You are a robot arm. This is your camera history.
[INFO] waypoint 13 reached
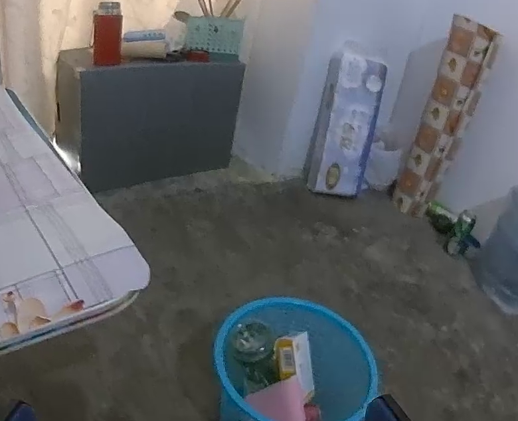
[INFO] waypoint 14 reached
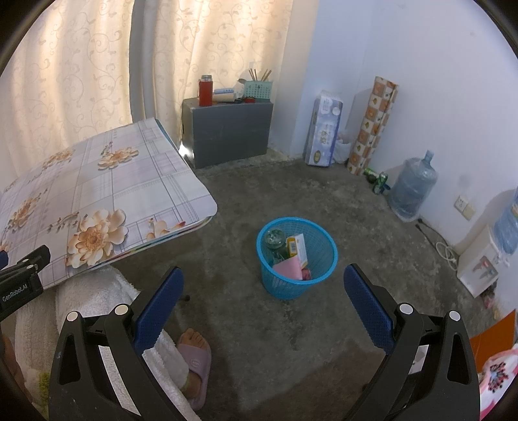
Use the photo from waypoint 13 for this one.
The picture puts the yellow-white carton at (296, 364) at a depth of 59.2 cm.
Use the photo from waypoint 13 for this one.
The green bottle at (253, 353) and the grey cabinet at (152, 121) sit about 83.0 cm from each other.
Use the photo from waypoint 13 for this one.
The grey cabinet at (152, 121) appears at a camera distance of 116.6 cm.
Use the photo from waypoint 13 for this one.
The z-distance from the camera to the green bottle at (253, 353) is 55.1 cm.
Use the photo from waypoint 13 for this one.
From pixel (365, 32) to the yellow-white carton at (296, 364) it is 119.0 cm.
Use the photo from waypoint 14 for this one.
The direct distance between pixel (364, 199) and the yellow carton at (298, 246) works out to 79.5 cm.
